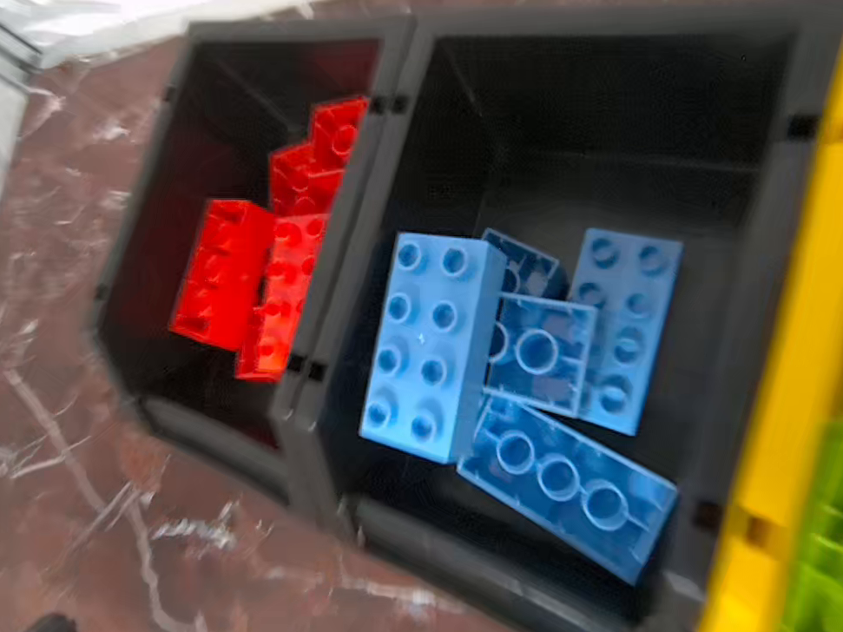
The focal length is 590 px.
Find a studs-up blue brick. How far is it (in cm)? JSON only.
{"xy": [449, 273], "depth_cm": 18.8}
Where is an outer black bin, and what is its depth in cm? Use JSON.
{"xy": [628, 121], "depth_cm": 21.0}
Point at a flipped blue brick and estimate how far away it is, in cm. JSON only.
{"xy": [576, 486], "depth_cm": 19.7}
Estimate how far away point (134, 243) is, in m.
0.27
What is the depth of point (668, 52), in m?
0.17
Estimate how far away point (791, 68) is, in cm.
14.7
